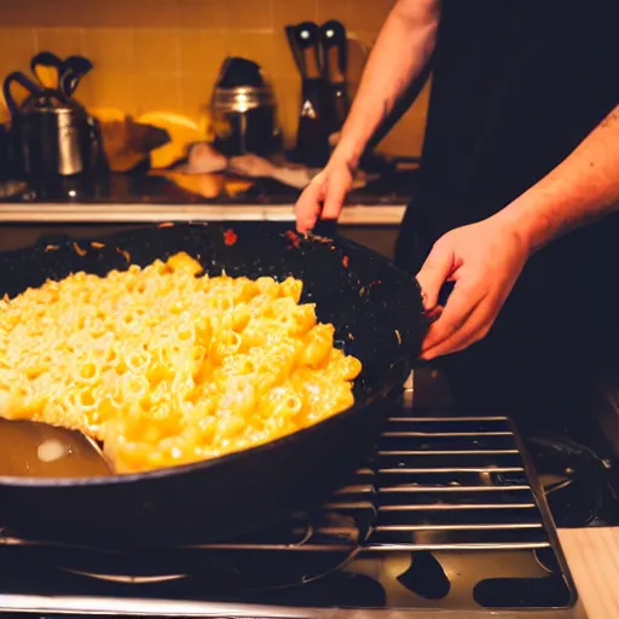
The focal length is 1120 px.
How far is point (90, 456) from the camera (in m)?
1.283
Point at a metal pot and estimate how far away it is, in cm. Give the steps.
Pixel: (56, 142)
Edge pixels: (16, 138), (98, 146)
Size in pixels = √((98 - 16)² + (146 - 138)²) = 82 px
Physical size ≈ 16.0 cm
Distance from the camera = focal length · physical size / size in pixels = 1120 · 16.0 / 82 = 218.5 cm
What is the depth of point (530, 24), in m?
1.614
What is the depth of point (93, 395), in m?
1.322
